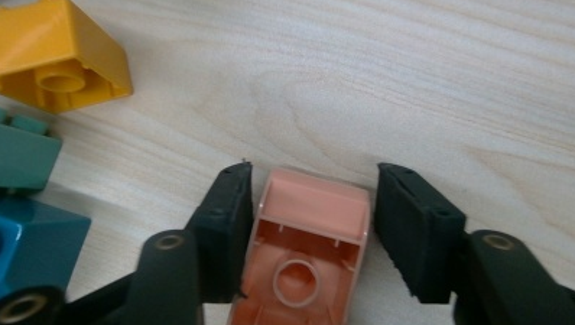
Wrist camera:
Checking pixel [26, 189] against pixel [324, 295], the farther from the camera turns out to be pixel [26, 189].
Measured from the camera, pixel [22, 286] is nine centimetres away.
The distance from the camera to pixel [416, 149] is eleven centimetres.
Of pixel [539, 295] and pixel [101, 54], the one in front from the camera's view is pixel [539, 295].
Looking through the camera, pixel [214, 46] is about twelve centimetres away.
